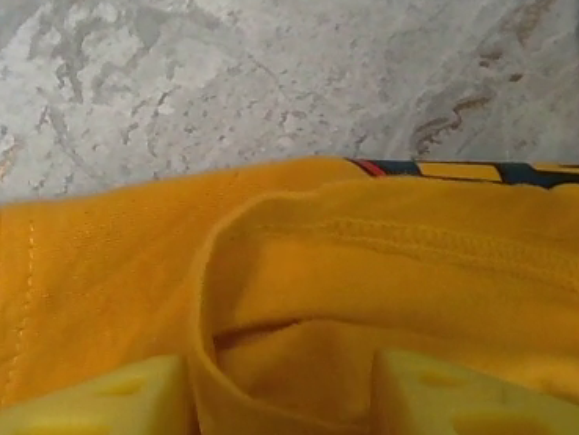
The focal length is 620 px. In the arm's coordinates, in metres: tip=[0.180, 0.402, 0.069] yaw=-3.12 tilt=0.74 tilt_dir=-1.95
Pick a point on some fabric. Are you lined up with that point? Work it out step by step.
Fabric: pixel (270, 274)
Spot straight below the gripper: (238, 366)
Offset right in the picture ≈ 0.006 m
Offset up in the picture ≈ 0.017 m
Picture right, in the arm's axes = (cos(yaw), sin(yaw)) = (cos(-3.12), sin(-3.12)) = (-1.000, -0.022)
Picture up, in the arm's axes = (-sin(yaw), cos(yaw)) = (0.022, -1.000)
Move = offset right * picture right + offset up * picture up = 0.006 * (-1.000, -0.022) + 0.017 * (0.022, -1.000) = (-0.006, -0.017) m
Goal = tip + move = (0.180, 0.402) + (-0.006, -0.017) = (0.174, 0.385) m
Distance to move = sqrt((-0.006)^2 + (-0.017)^2) = 0.018 m
Lined up (within 0.02 m)? 0.018 < 0.02, so yes
